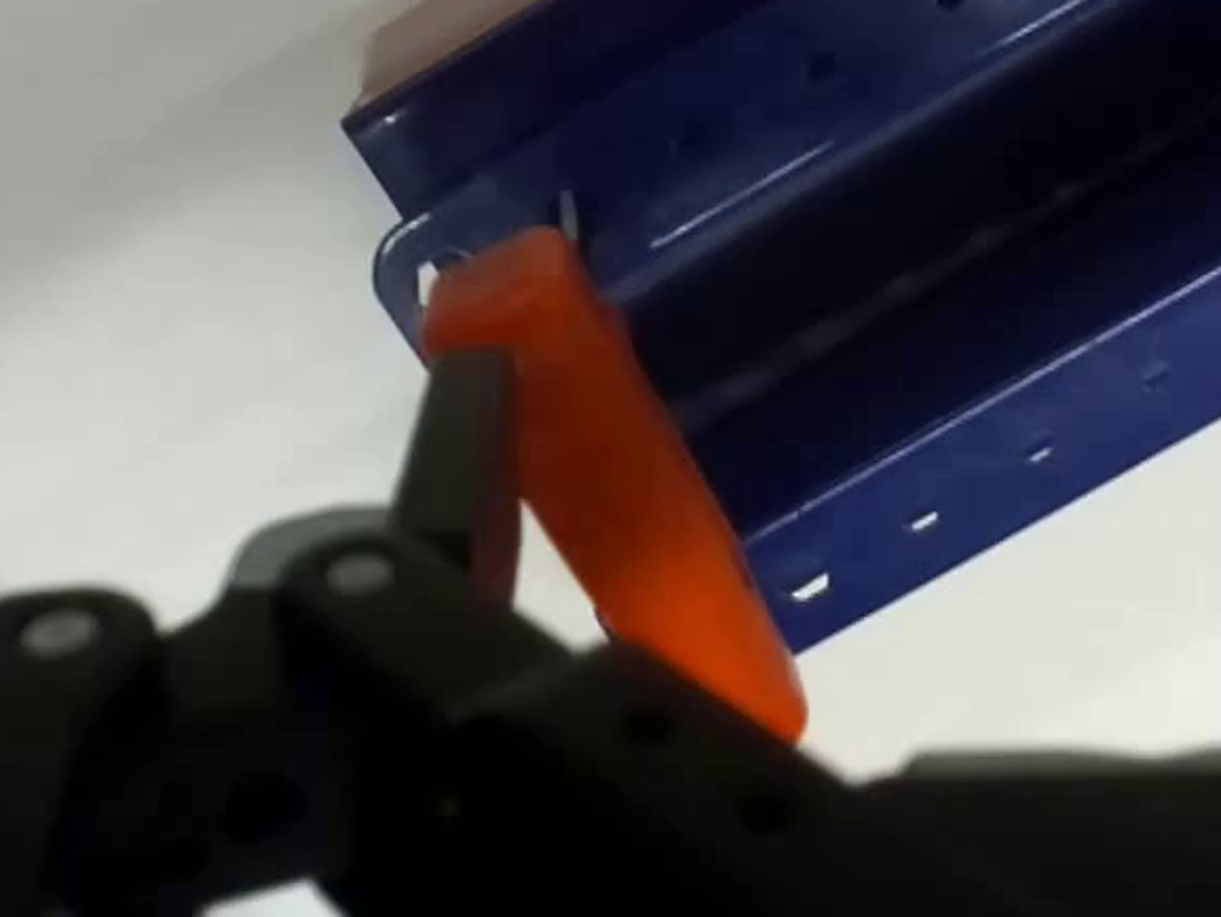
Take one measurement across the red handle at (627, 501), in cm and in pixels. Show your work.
Actual size ≈ 1.8 cm
Edges: (555, 546), (694, 461)
Size in pixels = √((694 - 555)² + (546 - 461)²) = 163 px
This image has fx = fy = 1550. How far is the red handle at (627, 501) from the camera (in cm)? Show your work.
Distance = focal length × actual size / size in pixels = 1550 × 1.8 / 163 = 17.1 cm
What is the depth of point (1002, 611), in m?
0.364
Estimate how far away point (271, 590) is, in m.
0.115
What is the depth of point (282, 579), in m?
0.111
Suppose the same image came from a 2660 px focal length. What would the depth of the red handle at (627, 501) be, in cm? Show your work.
Distance = focal length × actual size / size in pixels = 2660 × 1.8 / 163 = 29.4 cm
